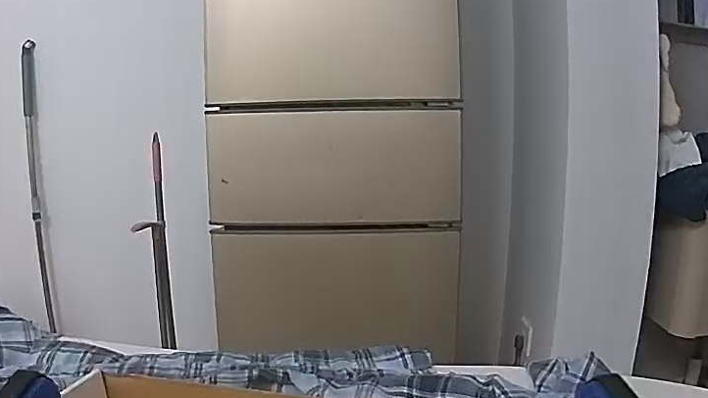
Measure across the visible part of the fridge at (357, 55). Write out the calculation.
True size ≈ 51.3 cm
Edges: (205, 57), (457, 55)
Size in pixels = √((457 − 205)² + (57 − 55)²) = 252 px
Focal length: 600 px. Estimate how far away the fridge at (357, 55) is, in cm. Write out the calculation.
Distance from the camera = focal length × true size ÷ size in pixels = 600 × 51.3 ÷ 252 = 122.1 cm
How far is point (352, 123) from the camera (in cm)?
120.4
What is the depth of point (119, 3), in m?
1.691
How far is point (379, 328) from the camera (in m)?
1.265
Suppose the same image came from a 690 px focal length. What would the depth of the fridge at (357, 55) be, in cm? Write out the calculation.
Distance from the camera = focal length × true size ÷ size in pixels = 690 × 51.3 ÷ 252 = 140.5 cm
